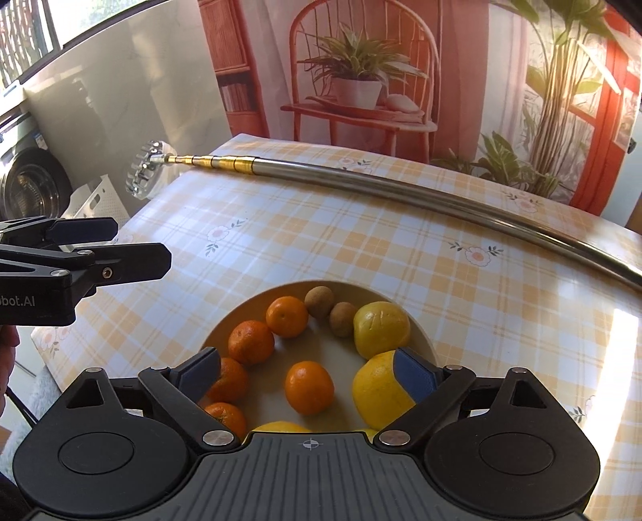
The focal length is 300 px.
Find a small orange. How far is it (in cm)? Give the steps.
Position in the image: (250, 342)
Edge pixels: (228, 342), (274, 342)
Size in pixels = 274 − 228 = 46 px
Real size ≈ 3.8 cm
Distance = focal length × real size / size in pixels = 300 × 3.8 / 46 = 24.8 cm
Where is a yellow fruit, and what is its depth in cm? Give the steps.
Position in the image: (382, 326)
Edge pixels: (354, 336), (408, 317)
Size in pixels = √((408 − 354)² + (336 − 317)²) = 57 px
Real size ≈ 4.4 cm
Distance = focal length × real size / size in pixels = 300 × 4.4 / 57 = 23.2 cm
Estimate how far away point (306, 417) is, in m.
0.215
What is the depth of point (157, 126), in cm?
109.6
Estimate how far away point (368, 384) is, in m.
0.185
